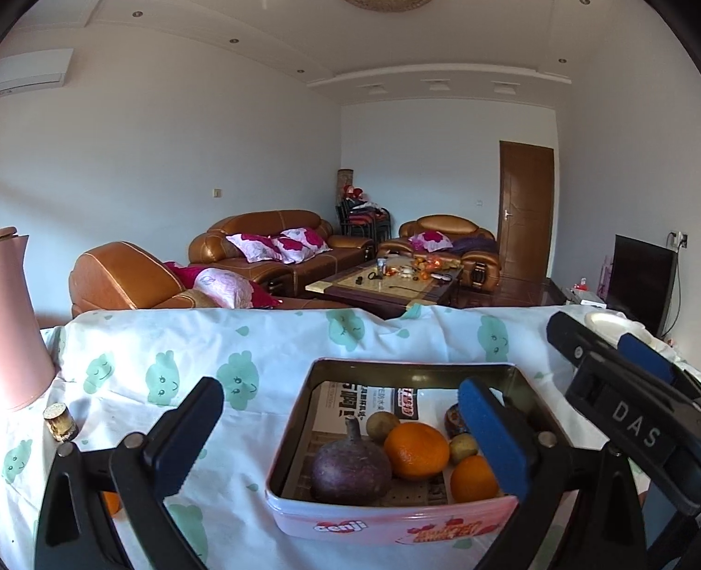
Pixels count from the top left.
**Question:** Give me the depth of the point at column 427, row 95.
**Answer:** roughly 3597 millimeters

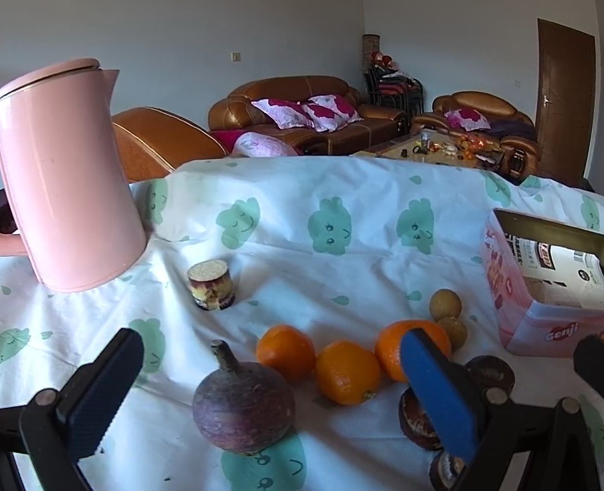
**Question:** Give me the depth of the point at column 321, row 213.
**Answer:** roughly 317 millimeters

